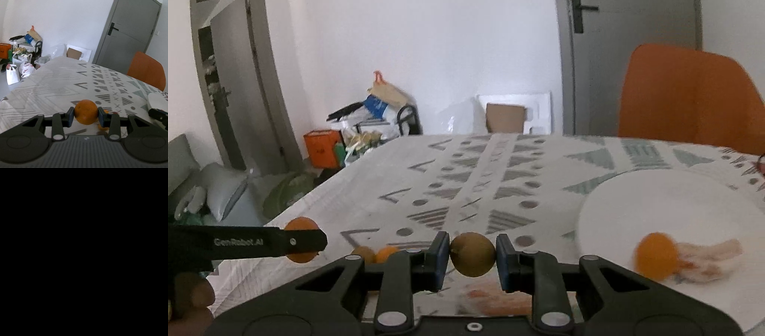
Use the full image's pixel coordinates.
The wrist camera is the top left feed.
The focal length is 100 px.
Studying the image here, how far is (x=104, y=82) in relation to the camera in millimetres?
360

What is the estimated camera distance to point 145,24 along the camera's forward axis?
1208mm

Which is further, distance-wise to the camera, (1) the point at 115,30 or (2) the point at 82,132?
(1) the point at 115,30

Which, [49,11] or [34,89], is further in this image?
[49,11]

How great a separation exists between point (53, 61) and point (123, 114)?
34.8cm

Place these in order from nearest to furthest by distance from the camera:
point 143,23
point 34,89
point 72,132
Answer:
point 72,132 → point 34,89 → point 143,23

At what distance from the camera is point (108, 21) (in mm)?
1290

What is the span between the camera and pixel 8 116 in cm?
14.5

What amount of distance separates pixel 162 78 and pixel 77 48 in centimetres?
135.5

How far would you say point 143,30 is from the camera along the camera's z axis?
4.178ft

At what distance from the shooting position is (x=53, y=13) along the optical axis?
1270mm

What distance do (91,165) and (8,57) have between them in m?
2.316

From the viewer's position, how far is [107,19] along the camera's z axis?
127.6cm

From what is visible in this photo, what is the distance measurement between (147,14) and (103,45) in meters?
1.068

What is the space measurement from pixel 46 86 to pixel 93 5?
1594 millimetres

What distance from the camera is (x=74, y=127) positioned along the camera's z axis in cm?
18.0

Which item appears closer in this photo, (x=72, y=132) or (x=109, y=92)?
(x=72, y=132)

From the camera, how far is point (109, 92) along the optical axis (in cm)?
30.4

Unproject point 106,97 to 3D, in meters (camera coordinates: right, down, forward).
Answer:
(0.069, 0.042, 0.286)

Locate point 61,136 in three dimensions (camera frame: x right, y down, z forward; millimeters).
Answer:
(-16, 37, 60)

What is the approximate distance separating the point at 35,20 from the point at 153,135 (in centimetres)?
200.9

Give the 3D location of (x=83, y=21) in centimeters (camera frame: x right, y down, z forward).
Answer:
(-1.7, -101.8, 134.5)

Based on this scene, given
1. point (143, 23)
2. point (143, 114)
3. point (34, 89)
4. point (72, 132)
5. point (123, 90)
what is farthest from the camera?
point (143, 23)
